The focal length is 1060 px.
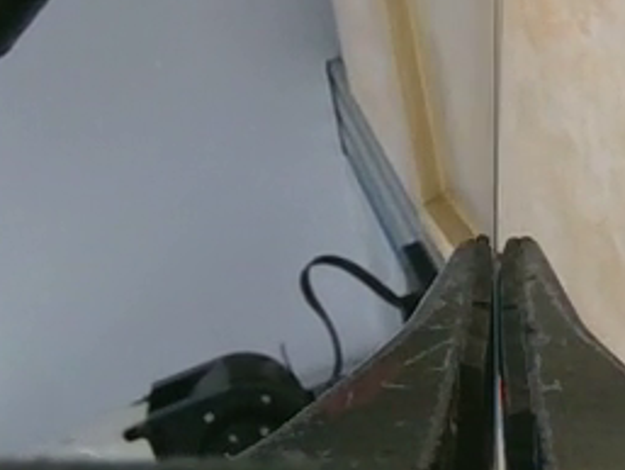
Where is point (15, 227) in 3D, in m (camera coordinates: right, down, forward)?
(-0.196, -0.008, 0.774)

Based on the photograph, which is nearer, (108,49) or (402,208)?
(402,208)

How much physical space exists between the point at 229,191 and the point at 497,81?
46.8cm

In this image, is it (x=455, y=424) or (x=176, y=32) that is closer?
(x=455, y=424)

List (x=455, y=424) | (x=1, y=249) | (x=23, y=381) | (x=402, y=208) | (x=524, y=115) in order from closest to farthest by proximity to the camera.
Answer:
(x=455, y=424), (x=524, y=115), (x=402, y=208), (x=1, y=249), (x=23, y=381)

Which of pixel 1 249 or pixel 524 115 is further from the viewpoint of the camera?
pixel 1 249

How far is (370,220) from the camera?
30.64 inches

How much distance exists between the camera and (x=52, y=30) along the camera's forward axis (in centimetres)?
70.3

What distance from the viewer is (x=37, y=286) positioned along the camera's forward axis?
80.4 cm

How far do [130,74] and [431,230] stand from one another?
32.5 cm

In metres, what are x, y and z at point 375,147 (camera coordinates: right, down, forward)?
(0.040, -0.054, 0.656)

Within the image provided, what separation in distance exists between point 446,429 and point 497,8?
25.5cm

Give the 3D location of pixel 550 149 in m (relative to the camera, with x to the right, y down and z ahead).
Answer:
(0.071, -0.025, 0.308)

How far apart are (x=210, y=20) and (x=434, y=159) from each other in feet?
1.010

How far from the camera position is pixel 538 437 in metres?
0.081

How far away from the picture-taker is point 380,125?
621mm

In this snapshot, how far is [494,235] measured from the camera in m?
0.412

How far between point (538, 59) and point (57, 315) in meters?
0.588

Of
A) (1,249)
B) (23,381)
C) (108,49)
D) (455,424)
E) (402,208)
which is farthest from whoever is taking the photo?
(23,381)

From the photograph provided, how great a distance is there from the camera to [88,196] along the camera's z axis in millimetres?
774

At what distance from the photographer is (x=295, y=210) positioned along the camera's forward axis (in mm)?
819

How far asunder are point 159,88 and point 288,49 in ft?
0.295

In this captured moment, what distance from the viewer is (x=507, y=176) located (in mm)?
365
